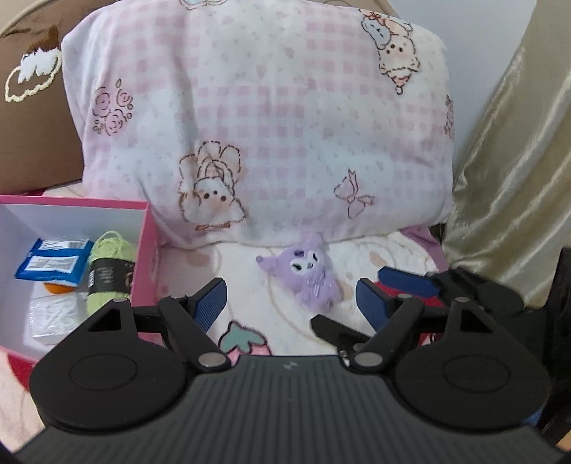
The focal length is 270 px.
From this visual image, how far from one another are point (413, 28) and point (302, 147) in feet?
0.995

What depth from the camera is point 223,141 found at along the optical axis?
0.343 meters

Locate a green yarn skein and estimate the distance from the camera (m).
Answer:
(108, 275), 0.254 m

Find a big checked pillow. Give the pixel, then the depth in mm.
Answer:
(264,118), 340 mm

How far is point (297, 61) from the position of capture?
31.6 cm

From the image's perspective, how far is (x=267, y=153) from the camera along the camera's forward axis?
360 mm

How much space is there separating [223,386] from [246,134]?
1.089 feet

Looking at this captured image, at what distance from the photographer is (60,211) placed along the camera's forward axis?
0.268 m

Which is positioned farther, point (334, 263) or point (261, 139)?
point (334, 263)

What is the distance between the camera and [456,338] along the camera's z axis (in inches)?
2.68

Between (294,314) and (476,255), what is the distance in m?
0.684

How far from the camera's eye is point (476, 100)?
55.9 cm

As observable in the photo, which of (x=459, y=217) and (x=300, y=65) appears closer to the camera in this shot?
(x=300, y=65)

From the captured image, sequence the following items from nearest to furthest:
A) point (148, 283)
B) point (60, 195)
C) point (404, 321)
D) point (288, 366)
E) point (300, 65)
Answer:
point (288, 366), point (404, 321), point (148, 283), point (300, 65), point (60, 195)

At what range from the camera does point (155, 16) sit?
0.239 m

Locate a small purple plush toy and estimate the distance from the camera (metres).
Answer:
[306, 276], 0.358 metres

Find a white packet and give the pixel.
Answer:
[53,314]

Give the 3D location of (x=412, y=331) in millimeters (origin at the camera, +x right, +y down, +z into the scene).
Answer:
(46, 40, 85)

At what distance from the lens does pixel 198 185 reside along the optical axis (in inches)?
13.35

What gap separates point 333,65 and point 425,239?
1.163ft

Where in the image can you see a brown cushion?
(32, 118)

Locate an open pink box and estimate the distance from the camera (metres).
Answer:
(144, 250), 0.268 metres

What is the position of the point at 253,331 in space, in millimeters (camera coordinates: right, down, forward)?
(-46, 142, 327)
